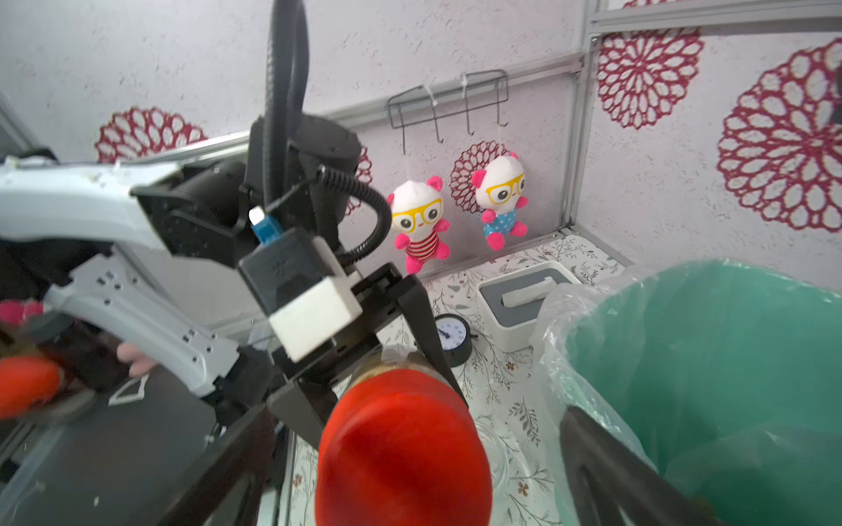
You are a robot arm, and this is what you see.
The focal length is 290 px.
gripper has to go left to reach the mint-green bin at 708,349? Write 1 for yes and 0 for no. 0
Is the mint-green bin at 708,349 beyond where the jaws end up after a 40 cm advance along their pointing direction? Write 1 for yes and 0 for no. 0
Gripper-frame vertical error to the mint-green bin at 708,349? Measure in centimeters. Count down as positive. 11.6
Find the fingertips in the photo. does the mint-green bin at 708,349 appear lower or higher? higher
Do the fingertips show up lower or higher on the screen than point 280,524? higher
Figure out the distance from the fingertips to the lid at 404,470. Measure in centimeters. 1.2
